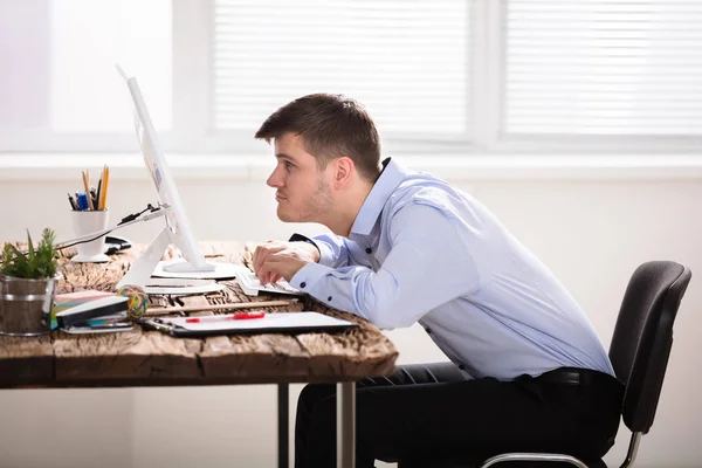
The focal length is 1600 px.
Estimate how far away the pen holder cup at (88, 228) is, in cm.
397.9
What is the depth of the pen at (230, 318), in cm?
306.0
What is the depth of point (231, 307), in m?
3.215
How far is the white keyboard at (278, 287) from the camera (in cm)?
346.9
